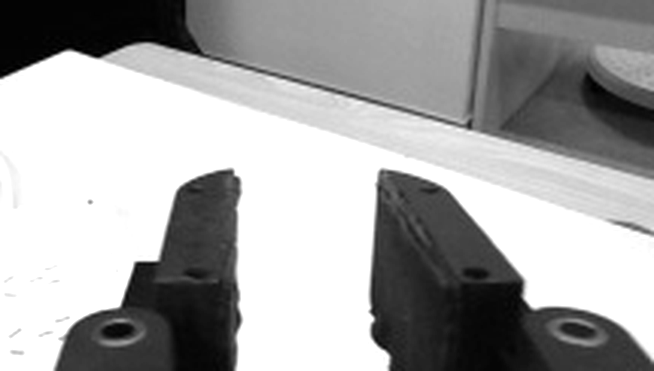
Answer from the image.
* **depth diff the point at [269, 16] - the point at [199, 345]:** 66.3 inches
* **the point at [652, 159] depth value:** 64.2 inches
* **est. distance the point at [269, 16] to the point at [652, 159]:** 39.2 inches
